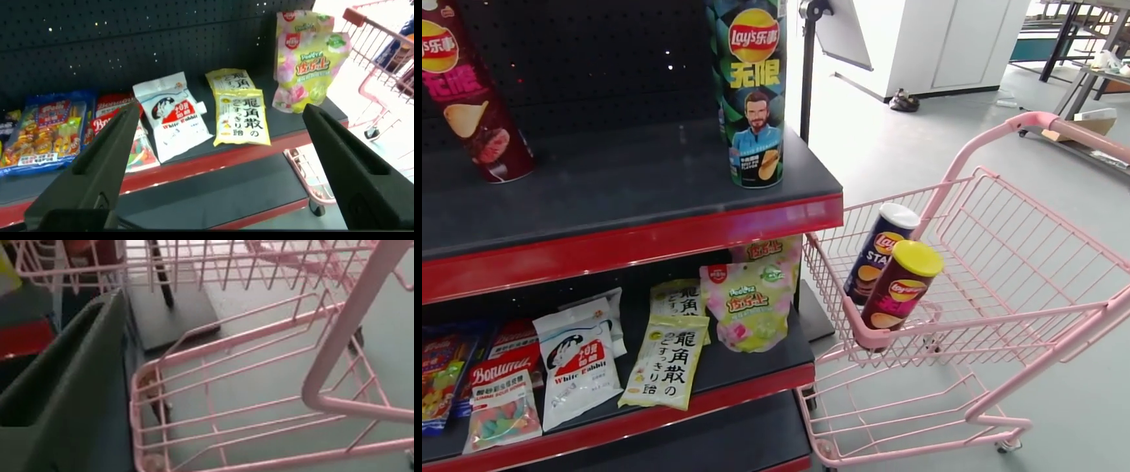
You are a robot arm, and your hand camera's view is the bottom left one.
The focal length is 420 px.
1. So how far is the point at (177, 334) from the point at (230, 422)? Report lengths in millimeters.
301 millimeters
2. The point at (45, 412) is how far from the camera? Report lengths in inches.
It's about 3.1 inches away.
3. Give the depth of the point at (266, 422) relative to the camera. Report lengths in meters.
Its depth is about 1.011 meters.
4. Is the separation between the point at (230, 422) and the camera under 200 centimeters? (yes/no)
Yes.
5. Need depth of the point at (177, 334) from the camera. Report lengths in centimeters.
Roughly 118.2 centimeters.
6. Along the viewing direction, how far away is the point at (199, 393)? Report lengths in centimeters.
108.0 centimeters or so.
